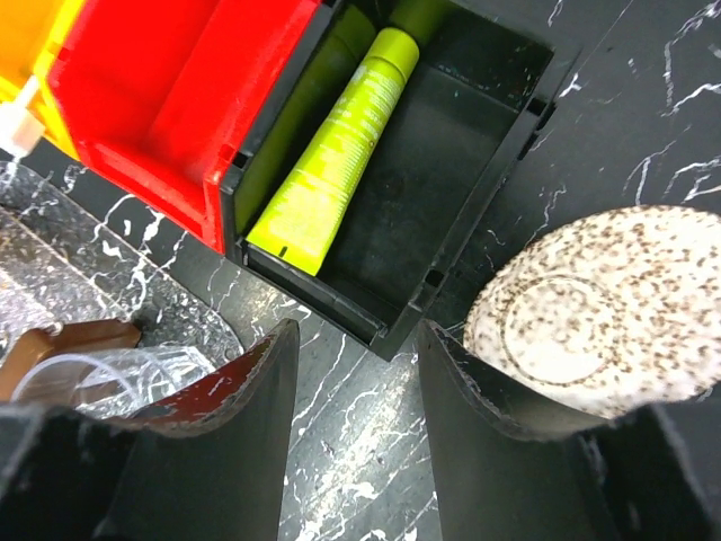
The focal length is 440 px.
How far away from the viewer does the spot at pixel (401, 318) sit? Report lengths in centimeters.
21.9 centimeters.
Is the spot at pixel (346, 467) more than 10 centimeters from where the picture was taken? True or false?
True.
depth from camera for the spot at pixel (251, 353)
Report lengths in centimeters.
11.1 centimeters.
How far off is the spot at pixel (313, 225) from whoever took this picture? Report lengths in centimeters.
24.9 centimeters.
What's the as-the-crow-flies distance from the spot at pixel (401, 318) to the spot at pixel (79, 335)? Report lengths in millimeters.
193 millimeters.
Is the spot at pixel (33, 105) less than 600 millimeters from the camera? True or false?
True.
